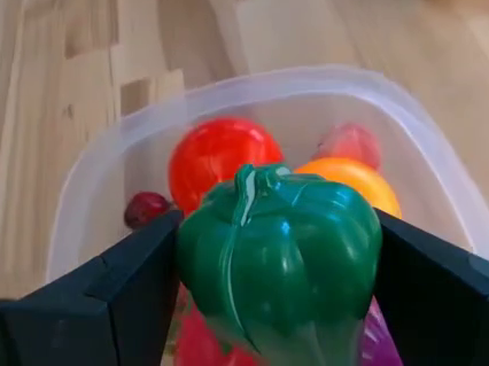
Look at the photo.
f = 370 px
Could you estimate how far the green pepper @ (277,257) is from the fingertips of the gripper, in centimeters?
It measures 3.3 cm.

